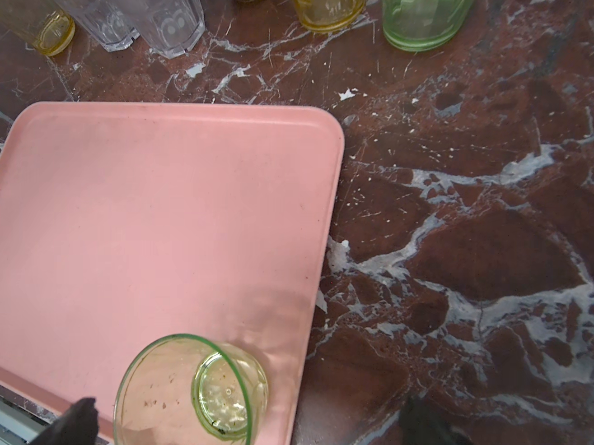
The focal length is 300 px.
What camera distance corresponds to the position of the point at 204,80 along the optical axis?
1.000 feet

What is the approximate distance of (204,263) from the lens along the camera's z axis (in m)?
0.241

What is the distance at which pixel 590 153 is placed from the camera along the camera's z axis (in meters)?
0.232

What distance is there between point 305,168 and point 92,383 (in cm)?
24.2

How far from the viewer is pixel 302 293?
224mm

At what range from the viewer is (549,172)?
23.2 centimetres

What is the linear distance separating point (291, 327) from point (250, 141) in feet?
0.497

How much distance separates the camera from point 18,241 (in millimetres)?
278

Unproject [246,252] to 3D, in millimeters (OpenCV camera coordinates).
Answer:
(-41, 23, 239)

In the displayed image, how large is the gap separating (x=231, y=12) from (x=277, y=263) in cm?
26.1

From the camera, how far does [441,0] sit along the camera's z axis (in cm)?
23.3

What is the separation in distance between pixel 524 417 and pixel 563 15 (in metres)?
0.259

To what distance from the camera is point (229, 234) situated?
0.246 metres

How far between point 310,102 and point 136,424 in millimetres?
255

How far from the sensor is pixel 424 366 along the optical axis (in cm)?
20.4

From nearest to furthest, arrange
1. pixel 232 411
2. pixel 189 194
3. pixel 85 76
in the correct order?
1. pixel 232 411
2. pixel 189 194
3. pixel 85 76

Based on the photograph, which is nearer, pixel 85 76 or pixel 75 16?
pixel 75 16

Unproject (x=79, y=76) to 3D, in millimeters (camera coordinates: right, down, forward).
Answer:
(-264, -167, 341)

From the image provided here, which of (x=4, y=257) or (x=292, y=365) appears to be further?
(x=4, y=257)

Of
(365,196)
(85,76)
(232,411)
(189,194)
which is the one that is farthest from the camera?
(85,76)

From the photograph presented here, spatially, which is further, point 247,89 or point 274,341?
point 247,89

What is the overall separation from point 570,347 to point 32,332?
402 mm

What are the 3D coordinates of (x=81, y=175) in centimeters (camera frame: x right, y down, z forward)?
(-22.6, -4.7, 29.1)
